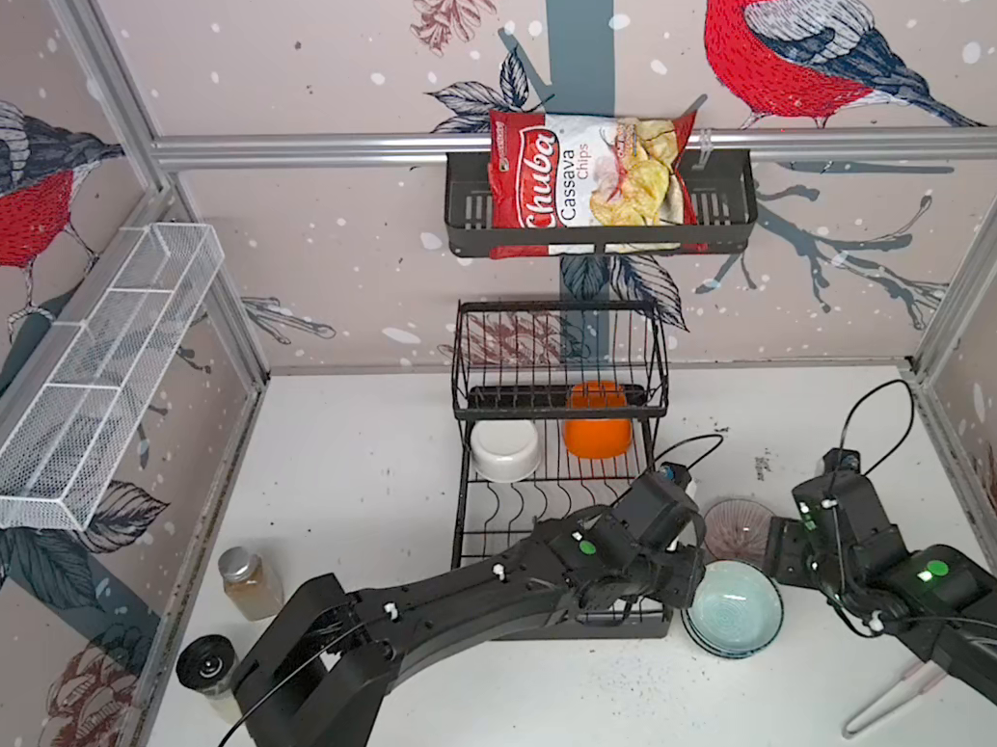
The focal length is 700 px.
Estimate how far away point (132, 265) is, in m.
0.868
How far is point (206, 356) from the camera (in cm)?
112.9
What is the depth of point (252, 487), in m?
1.088
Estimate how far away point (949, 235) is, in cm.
107.2
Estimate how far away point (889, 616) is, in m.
0.547
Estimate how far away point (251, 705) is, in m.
0.474
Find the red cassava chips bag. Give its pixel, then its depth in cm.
(561, 185), 88.4 cm
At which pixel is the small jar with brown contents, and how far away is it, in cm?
(251, 584), 87.8 cm
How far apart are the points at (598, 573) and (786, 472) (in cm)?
59.5
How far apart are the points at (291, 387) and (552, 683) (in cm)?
70.6
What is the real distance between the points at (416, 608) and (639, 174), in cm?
61.5
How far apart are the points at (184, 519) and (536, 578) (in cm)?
76.6
